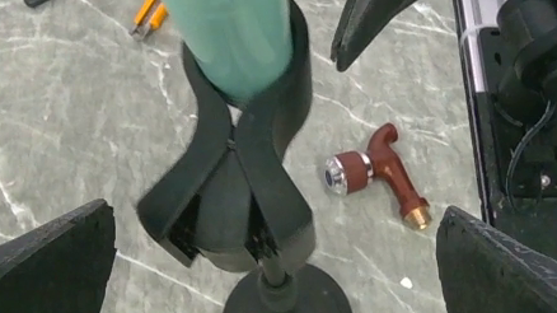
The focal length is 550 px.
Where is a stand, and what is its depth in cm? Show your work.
Pixel: (225, 210)
Endpoints: (142, 223), (302, 197)
Apparent span = √((302 − 142)² + (223 − 197)²) = 162 px
True span ≈ 4.9 cm
Distance from the camera = focal length × true span ÷ apparent span = 550 × 4.9 ÷ 162 = 16.6 cm
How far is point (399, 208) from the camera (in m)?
0.492
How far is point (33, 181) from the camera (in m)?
0.527
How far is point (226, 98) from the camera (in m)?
0.181
